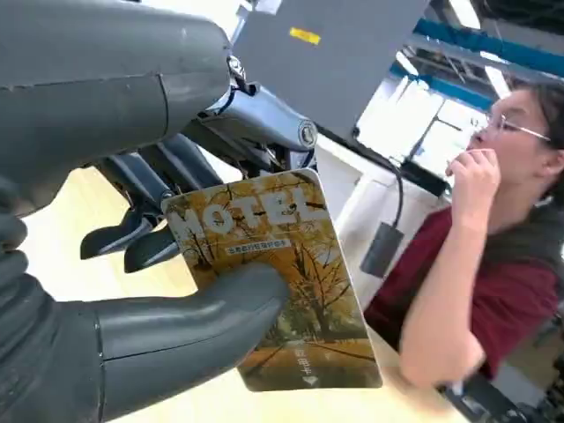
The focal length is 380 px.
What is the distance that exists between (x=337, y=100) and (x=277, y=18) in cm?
23.4

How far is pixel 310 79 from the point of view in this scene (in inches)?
23.09

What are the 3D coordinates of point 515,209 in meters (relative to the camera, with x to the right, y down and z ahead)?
(0.393, -0.004, 0.623)

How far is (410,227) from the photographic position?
2.026 ft

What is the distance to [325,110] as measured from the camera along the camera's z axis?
556mm

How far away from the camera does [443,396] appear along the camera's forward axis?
0.600 meters

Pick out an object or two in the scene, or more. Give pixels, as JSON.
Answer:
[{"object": "card", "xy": [298, 265]}]

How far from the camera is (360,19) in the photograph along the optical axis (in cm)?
54.3

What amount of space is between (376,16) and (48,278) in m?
0.529

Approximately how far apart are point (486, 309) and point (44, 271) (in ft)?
1.964

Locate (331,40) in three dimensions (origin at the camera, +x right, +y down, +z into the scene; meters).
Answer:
(0.076, -0.261, 0.572)

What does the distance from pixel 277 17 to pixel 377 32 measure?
8.82 inches

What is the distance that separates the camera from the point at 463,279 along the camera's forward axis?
0.504 meters

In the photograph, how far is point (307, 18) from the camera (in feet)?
2.015

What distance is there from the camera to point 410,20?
1.611 ft
